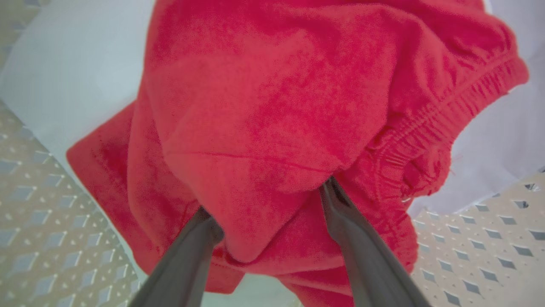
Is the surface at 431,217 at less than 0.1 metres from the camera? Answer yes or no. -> No
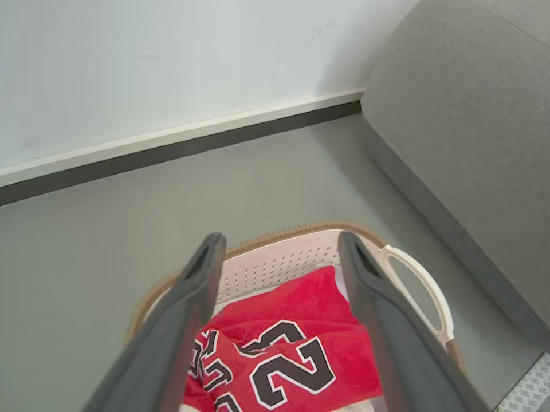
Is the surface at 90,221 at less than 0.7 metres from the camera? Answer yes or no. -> Yes
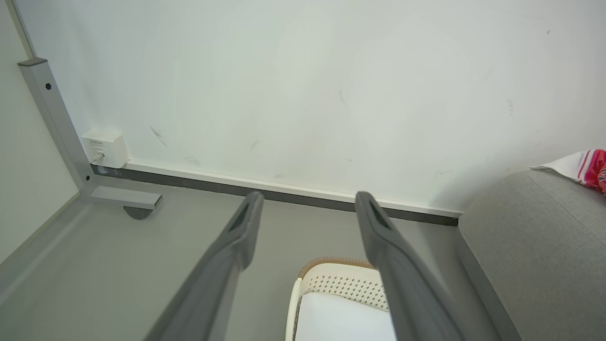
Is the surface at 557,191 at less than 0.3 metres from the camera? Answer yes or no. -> No
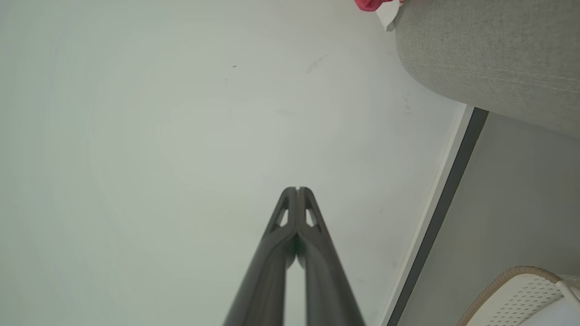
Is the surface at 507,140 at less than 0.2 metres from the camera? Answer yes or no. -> No
